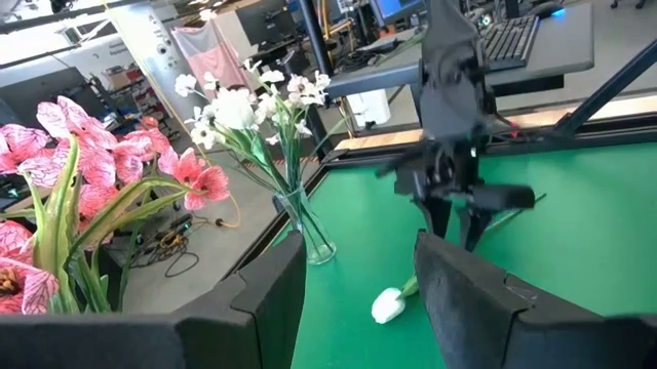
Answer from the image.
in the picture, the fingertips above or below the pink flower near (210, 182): below
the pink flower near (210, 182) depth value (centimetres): 23.0
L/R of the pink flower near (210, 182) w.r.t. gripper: left
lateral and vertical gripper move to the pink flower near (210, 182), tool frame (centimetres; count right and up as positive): -9.4, -2.0
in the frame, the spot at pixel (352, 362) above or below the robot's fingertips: below
